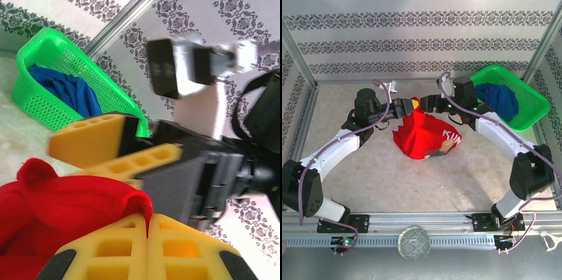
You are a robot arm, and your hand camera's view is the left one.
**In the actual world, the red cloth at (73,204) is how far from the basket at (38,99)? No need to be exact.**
Somewhere around 400 millimetres.

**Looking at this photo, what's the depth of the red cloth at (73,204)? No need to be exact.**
Its depth is about 93 millimetres.

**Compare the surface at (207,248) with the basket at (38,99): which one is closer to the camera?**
The surface at (207,248) is in front.

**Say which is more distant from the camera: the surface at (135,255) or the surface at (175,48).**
My answer is the surface at (175,48).

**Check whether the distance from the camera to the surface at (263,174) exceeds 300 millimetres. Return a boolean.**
False

